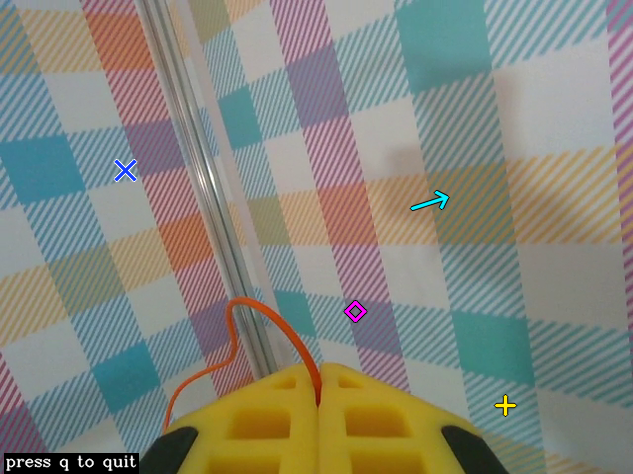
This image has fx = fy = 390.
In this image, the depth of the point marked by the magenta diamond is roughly sixty centimetres.
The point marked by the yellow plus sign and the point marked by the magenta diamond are twenty-three centimetres apart.
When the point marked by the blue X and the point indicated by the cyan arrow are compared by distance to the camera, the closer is the point indicated by the cyan arrow.
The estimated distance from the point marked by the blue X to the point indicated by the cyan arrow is fifty centimetres.
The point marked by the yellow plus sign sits forty-seven centimetres from the camera.
